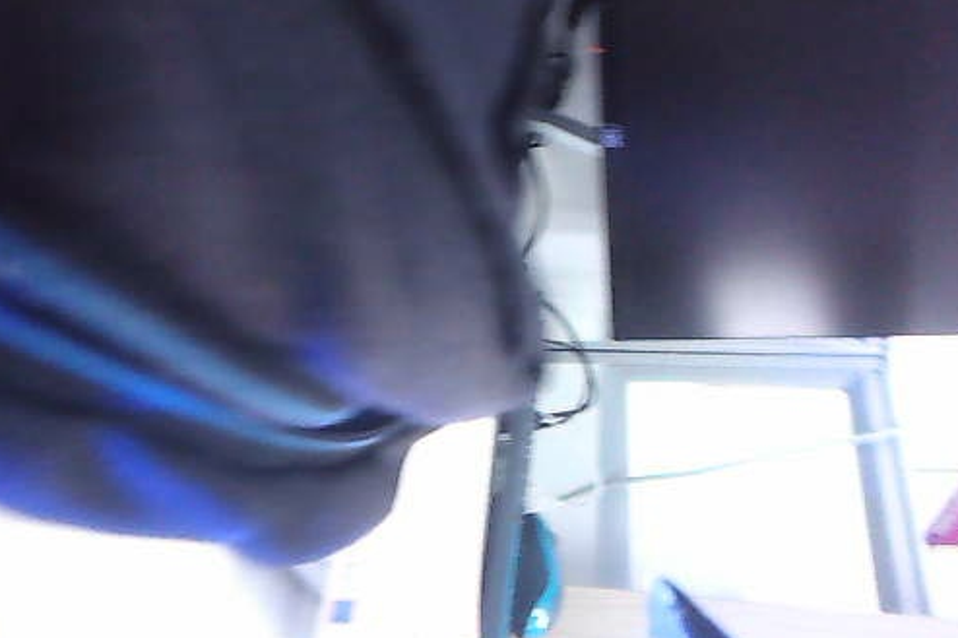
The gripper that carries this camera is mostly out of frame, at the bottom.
Operator: left/right distance from the fingertips to the backpack seen at (152, 86)
(in inches)
Robot: 0.5 inches left
Operator: find the forward offset of the backpack seen at (152, 86) from the fingertips along the gripper's pointing direction
1) 1.1 inches
2) 3.9 inches
3) 0.6 inches
4) 2.1 inches
Robot: 3
